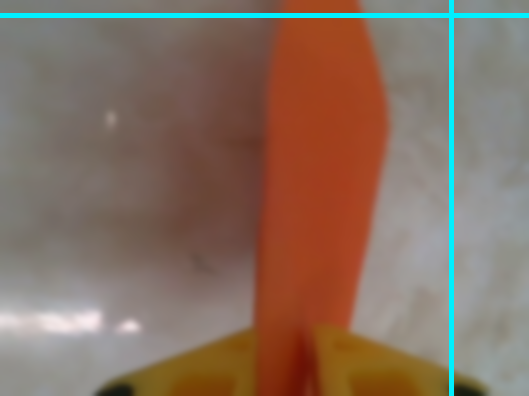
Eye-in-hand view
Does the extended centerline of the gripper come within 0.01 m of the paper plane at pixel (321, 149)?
no
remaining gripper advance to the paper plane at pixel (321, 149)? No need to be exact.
around 0.08 m
